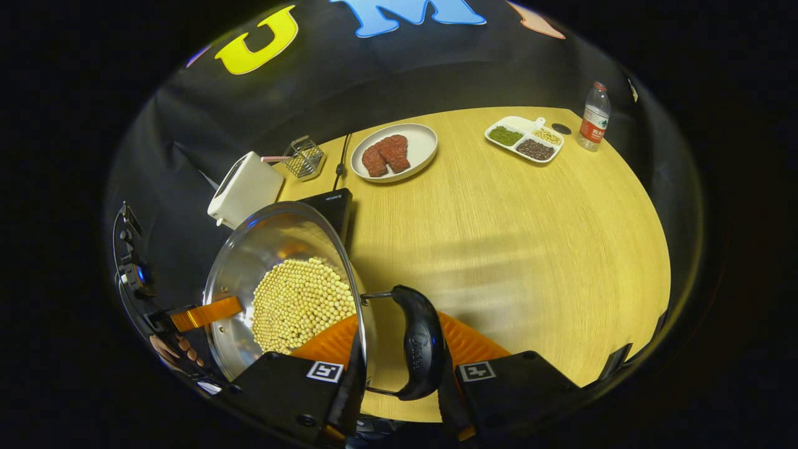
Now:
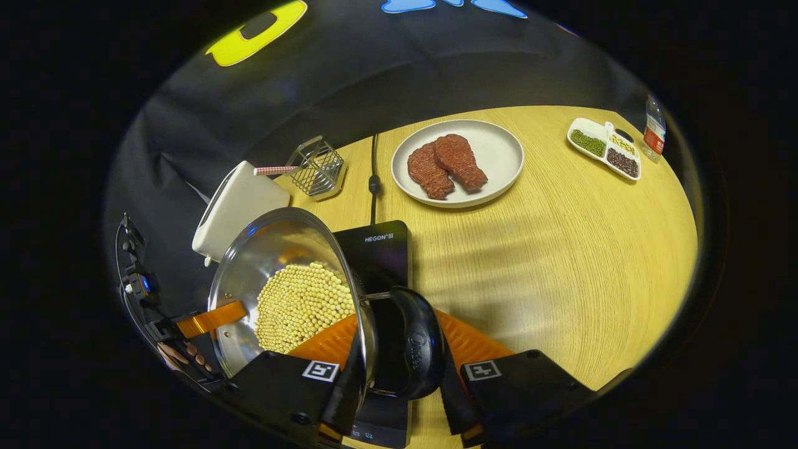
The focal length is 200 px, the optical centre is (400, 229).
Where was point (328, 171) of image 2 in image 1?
[311, 160]
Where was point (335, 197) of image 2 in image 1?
[315, 178]
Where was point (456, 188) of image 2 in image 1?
[388, 171]
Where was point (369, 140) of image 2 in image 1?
[343, 138]
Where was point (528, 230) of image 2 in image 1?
[427, 195]
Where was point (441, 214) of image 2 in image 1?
[376, 187]
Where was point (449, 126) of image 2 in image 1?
[395, 129]
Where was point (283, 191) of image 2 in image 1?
[279, 175]
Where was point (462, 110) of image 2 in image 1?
[414, 114]
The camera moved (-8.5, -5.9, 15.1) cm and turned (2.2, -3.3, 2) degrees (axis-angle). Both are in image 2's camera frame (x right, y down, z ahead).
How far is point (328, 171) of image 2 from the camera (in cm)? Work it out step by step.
Same point in image 1: (311, 160)
Lens distortion: too large to triangulate
Depth by eye ≈ 36.2 cm
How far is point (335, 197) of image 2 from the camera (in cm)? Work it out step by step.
Same point in image 1: (315, 178)
Lens distortion: too large to triangulate
Depth by eye ≈ 36.7 cm
